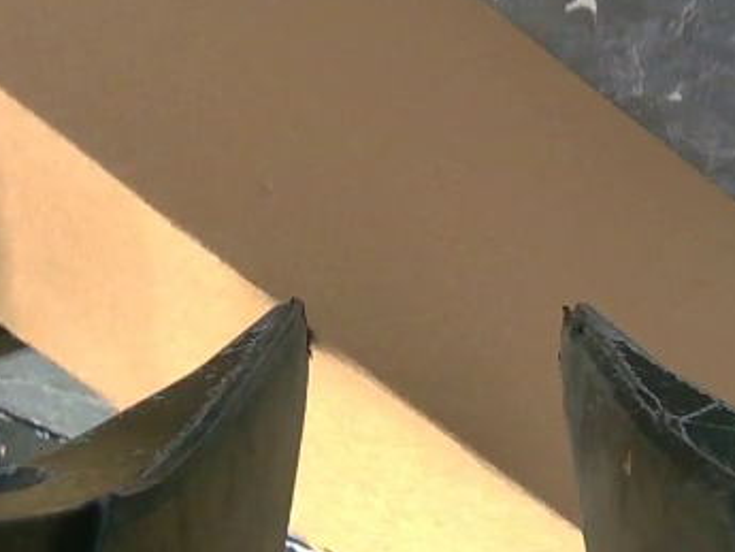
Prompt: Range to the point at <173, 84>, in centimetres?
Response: approx. 17.7 cm

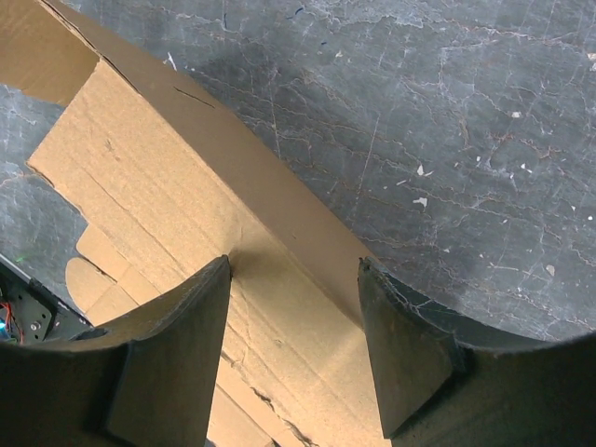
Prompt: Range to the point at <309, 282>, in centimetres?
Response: approx. 14.1 cm

